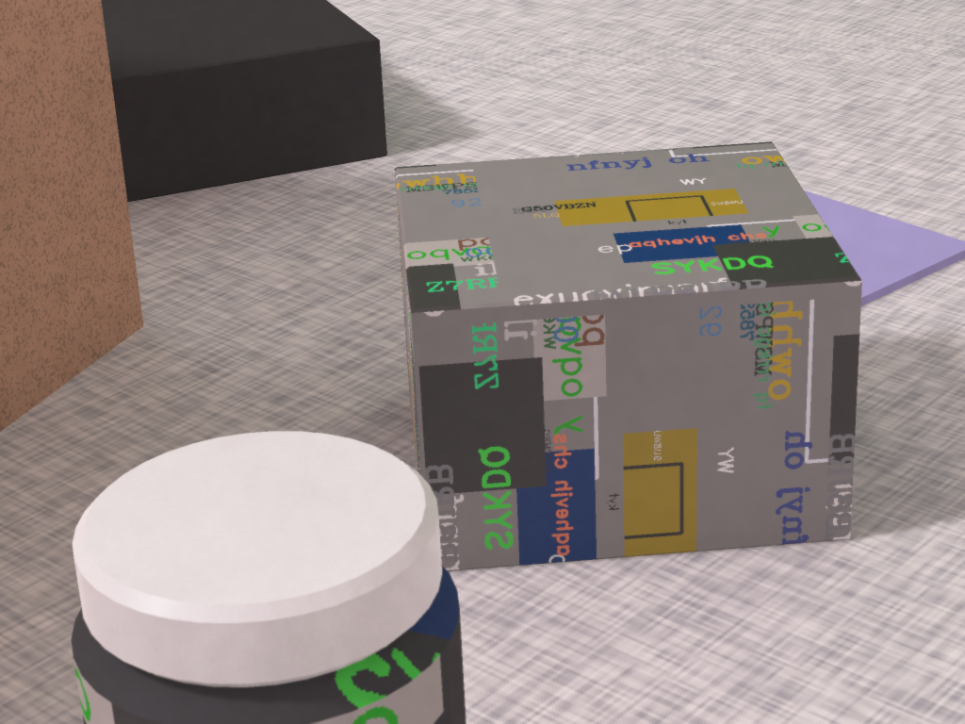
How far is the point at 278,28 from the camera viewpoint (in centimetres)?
77.5

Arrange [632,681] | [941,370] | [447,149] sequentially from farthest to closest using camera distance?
[447,149] > [941,370] > [632,681]

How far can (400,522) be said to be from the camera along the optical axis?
1.018 ft

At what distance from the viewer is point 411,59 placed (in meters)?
0.897

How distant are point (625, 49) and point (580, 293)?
0.450 meters

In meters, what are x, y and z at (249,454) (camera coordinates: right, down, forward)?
(-0.040, 0.016, 0.333)

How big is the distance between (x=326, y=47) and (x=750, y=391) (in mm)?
326

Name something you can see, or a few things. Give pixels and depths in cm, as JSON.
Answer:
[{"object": "jar", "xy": [267, 589], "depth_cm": 29.4}]

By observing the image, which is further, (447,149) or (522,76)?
(522,76)

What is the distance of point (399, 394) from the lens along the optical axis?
1.929 feet

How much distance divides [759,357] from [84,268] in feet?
0.765

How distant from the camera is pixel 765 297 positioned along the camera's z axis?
46.9 centimetres

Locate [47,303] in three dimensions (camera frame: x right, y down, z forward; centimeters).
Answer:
(-13.2, -1.8, 59.0)

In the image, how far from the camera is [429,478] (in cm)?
48.3

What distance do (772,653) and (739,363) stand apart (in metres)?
0.071

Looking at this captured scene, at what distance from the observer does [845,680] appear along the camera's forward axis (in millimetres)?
447

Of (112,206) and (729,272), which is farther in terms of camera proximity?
(112,206)

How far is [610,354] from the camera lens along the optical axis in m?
0.472
